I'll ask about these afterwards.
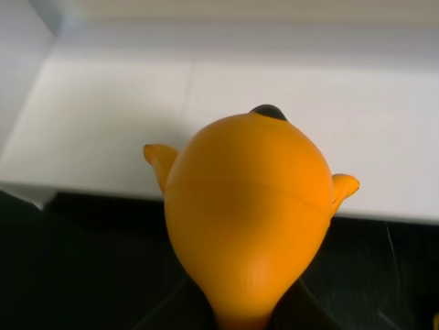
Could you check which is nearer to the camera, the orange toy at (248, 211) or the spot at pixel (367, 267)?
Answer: orange toy at (248, 211)
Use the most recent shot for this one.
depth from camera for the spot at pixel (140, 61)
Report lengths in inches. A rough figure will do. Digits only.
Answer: 11
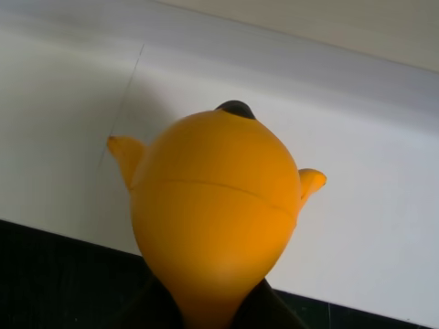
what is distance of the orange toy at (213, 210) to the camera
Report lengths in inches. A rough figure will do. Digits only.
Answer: 3
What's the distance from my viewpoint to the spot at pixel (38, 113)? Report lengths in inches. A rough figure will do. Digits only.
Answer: 7
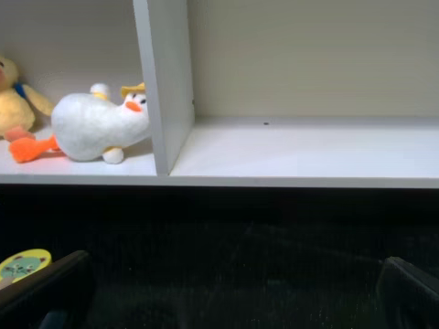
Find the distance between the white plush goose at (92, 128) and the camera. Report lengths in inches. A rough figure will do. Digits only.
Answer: 13
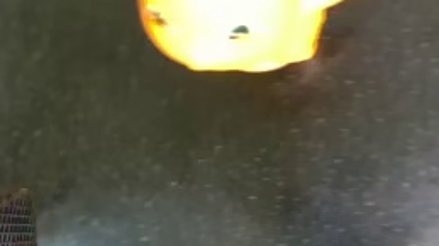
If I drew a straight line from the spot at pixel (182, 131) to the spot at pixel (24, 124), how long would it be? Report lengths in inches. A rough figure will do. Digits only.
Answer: 4
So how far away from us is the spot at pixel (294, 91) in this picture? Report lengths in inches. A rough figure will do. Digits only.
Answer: 12
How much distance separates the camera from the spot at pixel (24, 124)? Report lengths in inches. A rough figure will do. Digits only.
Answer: 13
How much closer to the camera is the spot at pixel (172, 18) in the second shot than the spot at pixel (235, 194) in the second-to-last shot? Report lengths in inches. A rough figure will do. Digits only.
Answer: 7
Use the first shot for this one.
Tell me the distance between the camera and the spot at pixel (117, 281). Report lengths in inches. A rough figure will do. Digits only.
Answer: 12
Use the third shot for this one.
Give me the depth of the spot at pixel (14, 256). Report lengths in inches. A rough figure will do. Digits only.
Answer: 13
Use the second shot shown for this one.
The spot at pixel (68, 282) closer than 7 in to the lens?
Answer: no
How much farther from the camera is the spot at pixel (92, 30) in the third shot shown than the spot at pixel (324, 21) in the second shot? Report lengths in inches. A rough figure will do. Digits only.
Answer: 8
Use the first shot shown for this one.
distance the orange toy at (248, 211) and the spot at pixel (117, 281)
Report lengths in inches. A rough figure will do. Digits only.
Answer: 11
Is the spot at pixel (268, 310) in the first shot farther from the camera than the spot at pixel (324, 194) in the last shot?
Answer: no
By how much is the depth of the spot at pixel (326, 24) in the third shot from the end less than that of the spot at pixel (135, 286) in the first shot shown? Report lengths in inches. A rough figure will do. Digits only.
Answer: 3
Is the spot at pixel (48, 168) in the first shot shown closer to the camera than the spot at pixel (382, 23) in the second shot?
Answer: no
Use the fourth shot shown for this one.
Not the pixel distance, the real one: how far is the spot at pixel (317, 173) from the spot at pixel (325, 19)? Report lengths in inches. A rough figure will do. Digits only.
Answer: 3
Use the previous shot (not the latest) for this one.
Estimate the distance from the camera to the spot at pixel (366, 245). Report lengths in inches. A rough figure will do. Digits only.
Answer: 13
